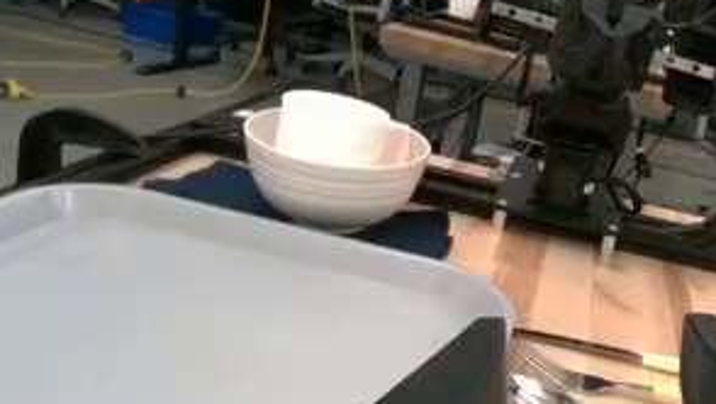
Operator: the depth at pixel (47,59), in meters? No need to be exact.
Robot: 4.45 m.
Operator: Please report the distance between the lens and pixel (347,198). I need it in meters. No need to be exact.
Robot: 0.62 m.
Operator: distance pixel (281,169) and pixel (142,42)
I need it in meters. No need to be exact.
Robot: 4.71 m.
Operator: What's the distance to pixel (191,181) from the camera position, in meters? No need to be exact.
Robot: 0.70 m.
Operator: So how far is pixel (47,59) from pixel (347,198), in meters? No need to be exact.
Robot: 4.19 m.
